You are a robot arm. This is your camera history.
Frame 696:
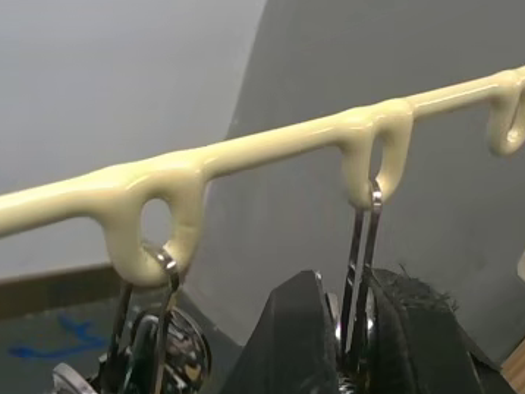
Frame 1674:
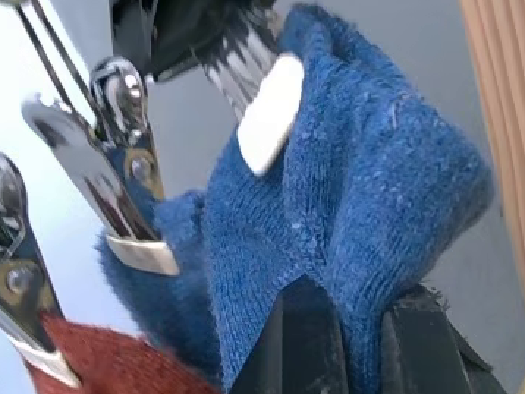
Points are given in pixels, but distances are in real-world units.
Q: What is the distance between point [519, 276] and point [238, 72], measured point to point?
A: As the crow flies, point [519, 276] to point [238, 72] is 30.2 centimetres.
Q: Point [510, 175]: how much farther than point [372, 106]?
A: Subtracting the depth of point [372, 106] from that of point [510, 175] gives 23.7 centimetres.
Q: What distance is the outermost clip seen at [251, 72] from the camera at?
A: The outermost clip seen at [251, 72] lies at roughly 12.7 centimetres from the camera.
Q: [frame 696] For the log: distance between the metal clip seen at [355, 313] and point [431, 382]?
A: The distance of the metal clip seen at [355, 313] from point [431, 382] is about 2.3 centimetres.
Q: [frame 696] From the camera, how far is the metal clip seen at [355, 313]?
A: From the lens, the metal clip seen at [355, 313] is about 8.8 centimetres away.
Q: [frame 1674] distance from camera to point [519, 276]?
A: The depth of point [519, 276] is 36.2 centimetres.
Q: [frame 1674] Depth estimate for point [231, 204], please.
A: Point [231, 204] sits 11.4 centimetres from the camera.
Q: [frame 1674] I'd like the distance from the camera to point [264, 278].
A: The camera's distance to point [264, 278] comes out to 10.2 centimetres.
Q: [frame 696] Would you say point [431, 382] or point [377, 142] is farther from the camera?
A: Of point [431, 382] and point [377, 142], the camera is farther from point [377, 142].
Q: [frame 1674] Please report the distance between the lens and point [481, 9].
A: The depth of point [481, 9] is 29.1 centimetres.
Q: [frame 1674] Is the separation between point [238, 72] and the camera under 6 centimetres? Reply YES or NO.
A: NO
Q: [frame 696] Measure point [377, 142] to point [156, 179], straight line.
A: Point [377, 142] and point [156, 179] sit about 3.9 centimetres from each other.
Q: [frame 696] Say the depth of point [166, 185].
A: Point [166, 185] has a depth from the camera of 7.9 centimetres.
